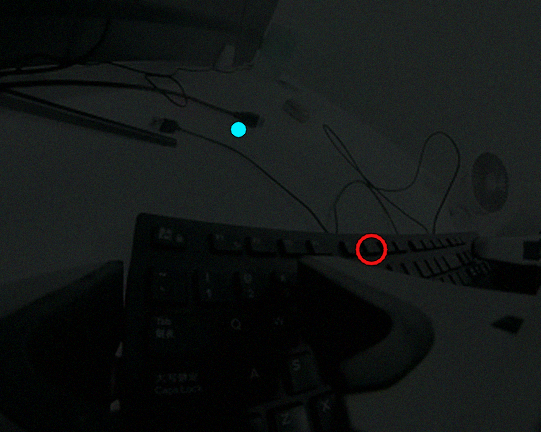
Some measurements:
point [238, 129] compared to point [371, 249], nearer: point [371, 249]
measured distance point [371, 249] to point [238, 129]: 22.2 cm
